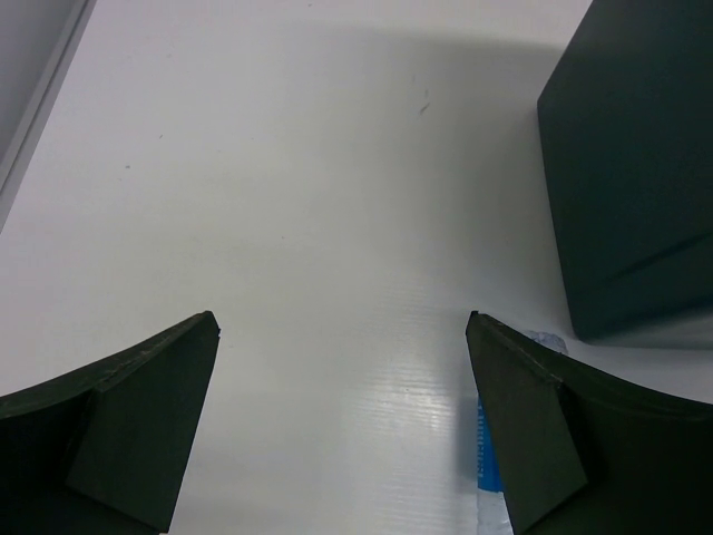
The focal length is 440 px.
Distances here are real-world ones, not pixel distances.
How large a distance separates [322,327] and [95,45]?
36.3cm

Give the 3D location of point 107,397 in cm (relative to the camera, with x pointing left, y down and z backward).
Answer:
(5.0, 2.5, -8.5)

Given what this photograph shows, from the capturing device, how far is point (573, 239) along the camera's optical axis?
1.177ft

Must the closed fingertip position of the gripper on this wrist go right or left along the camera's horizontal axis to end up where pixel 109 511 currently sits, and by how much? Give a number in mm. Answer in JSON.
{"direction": "left", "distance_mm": 43}

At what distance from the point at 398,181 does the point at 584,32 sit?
0.622 feet

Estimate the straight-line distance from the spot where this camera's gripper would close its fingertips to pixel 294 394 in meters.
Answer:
0.202

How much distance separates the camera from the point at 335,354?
1.126 ft

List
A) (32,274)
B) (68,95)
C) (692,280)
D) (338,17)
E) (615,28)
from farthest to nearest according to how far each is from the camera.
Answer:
(338,17) > (68,95) > (32,274) > (615,28) > (692,280)

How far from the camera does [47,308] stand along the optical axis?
1.105 ft

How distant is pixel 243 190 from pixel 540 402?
13.44 inches

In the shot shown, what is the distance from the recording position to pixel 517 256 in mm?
386

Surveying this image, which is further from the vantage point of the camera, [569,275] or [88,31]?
[88,31]

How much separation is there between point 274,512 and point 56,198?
1.021 feet

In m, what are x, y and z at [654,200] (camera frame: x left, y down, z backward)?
(-0.176, -0.041, -0.259)

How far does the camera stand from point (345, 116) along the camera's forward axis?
0.423 meters

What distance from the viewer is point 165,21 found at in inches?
17.55

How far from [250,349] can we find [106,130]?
245 mm

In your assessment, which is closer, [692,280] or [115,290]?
[692,280]

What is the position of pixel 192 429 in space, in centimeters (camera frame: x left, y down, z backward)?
(5.0, 4.8, -12.8)

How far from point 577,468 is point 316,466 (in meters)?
0.271

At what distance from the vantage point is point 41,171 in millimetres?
377

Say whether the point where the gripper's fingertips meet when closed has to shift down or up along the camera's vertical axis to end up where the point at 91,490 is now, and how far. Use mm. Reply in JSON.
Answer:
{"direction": "down", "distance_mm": 23}

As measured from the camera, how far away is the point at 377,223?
38.6 cm

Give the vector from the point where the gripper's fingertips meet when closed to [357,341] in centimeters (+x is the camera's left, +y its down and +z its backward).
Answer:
(-0.4, 4.0, -19.9)

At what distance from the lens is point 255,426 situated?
0.320 meters

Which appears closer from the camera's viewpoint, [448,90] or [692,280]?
[692,280]

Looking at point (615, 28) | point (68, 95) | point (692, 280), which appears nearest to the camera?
point (692, 280)
